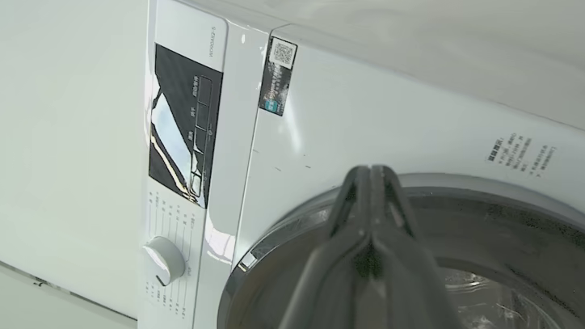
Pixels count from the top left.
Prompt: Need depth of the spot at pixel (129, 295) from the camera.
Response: 147.1 cm

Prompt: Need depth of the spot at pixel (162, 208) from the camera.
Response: 51.6 cm

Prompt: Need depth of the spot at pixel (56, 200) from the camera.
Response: 141.6 cm

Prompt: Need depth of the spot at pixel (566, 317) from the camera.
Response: 34.2 cm

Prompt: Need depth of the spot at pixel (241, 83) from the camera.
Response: 39.2 cm

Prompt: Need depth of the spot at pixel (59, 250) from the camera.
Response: 152.0 cm

